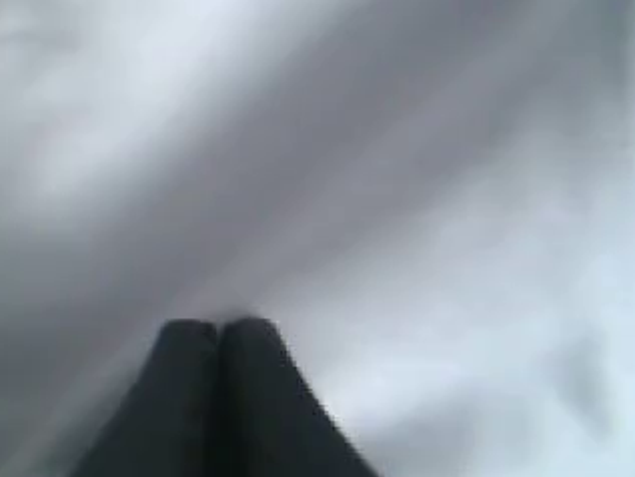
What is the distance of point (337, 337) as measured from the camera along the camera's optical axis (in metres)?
0.172

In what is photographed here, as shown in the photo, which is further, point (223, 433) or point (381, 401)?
point (381, 401)

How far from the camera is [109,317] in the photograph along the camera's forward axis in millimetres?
163

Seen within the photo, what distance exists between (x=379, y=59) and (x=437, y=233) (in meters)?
0.032

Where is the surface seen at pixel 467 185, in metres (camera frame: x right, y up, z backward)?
(0.026, 0.009, -0.175)

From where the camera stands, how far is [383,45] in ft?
0.556

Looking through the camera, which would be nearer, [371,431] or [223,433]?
[223,433]

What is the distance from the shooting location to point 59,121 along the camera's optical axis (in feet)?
0.521

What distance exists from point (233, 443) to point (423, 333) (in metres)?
0.084

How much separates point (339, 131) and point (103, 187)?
4.1 cm

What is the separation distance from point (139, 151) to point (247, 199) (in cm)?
2.0

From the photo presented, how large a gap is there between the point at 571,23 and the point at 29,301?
10.4 cm

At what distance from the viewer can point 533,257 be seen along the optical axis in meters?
0.178

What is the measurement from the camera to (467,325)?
0.177 metres

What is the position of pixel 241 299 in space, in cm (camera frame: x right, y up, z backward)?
(-1.3, -1.0, -16.8)

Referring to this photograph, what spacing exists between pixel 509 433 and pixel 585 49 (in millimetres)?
68

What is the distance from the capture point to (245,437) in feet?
0.302

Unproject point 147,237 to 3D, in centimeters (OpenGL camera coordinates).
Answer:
(-2.8, 0.0, -16.3)

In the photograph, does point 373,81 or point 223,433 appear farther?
point 373,81

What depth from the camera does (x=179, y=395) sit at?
9.7cm

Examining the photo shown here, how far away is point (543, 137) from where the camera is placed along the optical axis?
176 mm
